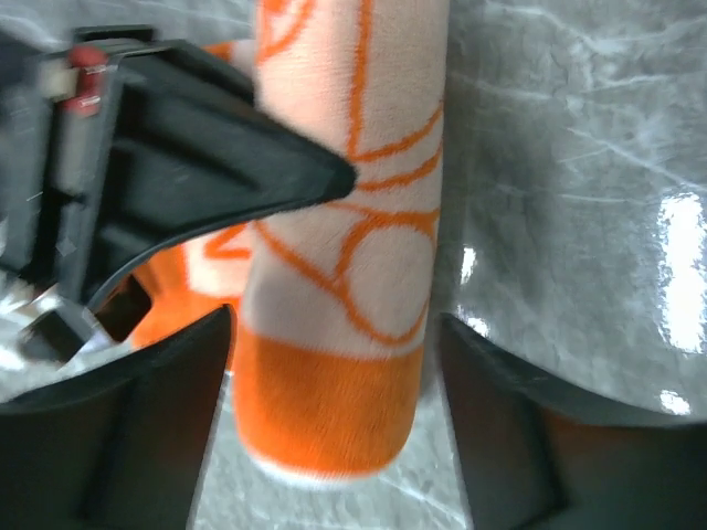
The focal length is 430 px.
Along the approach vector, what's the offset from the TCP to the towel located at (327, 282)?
0.011 m
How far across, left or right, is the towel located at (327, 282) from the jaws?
Left: 0.003 m
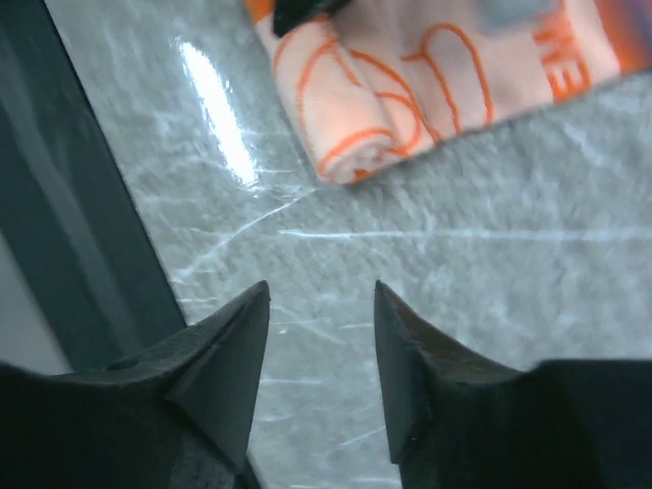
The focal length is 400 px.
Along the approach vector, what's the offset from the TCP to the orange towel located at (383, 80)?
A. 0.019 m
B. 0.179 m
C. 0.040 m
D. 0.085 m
B
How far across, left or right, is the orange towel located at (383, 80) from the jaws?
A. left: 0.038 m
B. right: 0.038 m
B
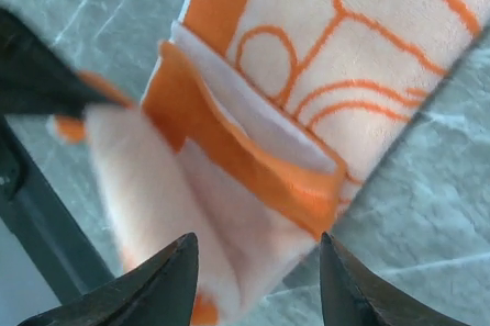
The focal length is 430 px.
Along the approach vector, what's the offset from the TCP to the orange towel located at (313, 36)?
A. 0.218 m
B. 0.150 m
B
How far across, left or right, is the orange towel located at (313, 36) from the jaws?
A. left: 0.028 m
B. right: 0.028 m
B
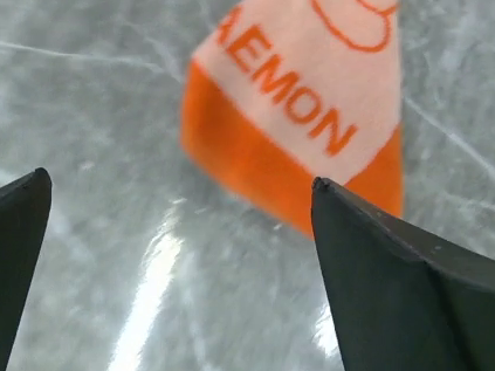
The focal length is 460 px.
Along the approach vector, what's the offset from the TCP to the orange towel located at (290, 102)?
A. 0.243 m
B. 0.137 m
B
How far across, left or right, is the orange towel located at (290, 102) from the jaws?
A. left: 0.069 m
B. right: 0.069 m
B
